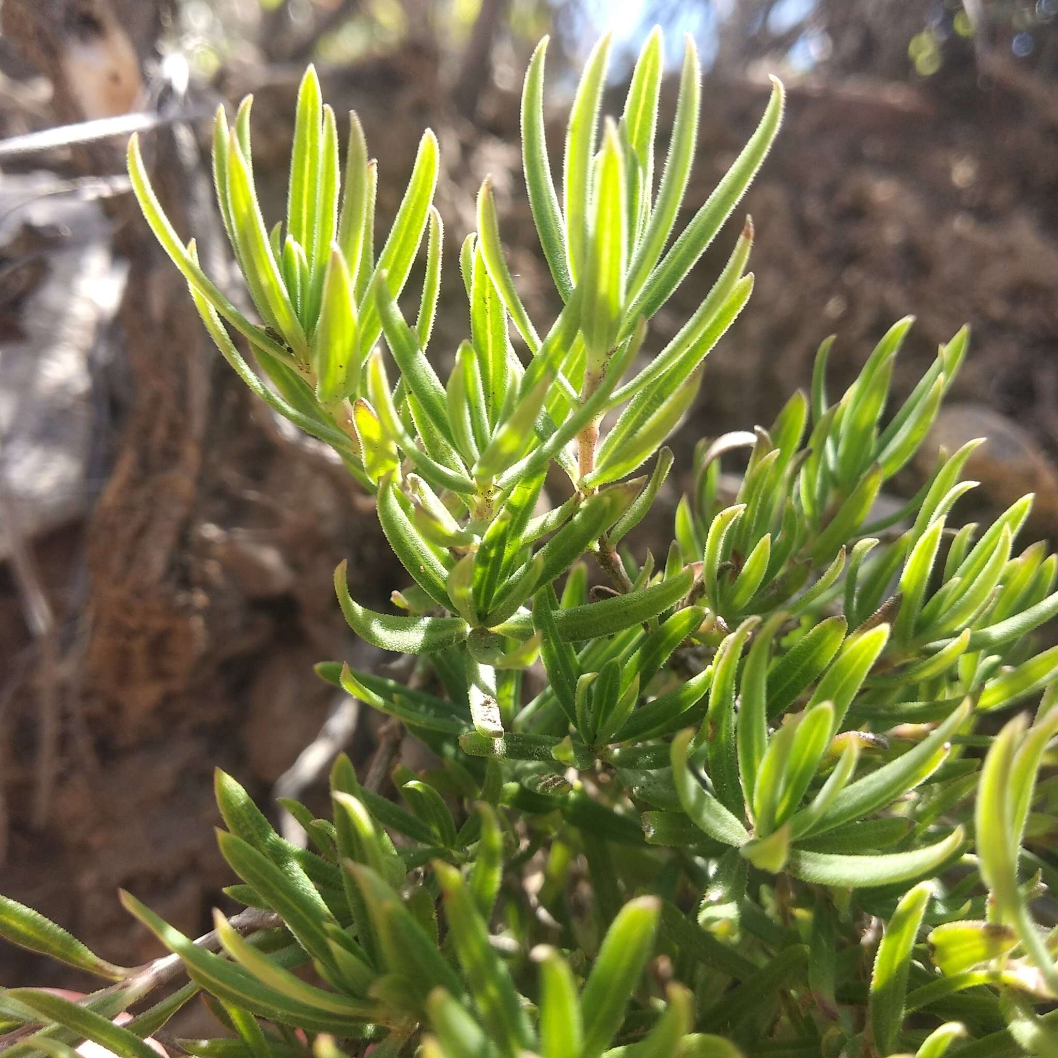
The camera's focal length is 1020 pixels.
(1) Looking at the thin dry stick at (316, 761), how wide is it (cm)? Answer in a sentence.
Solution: I'd estimate 0.5 cm.
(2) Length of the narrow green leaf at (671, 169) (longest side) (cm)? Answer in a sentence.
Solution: That's around 2.2 cm.
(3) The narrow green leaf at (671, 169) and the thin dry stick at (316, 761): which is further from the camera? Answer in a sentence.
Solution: It would be the thin dry stick.
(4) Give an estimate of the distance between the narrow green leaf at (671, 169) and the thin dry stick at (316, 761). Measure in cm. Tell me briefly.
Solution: Roughly 11.4 cm.
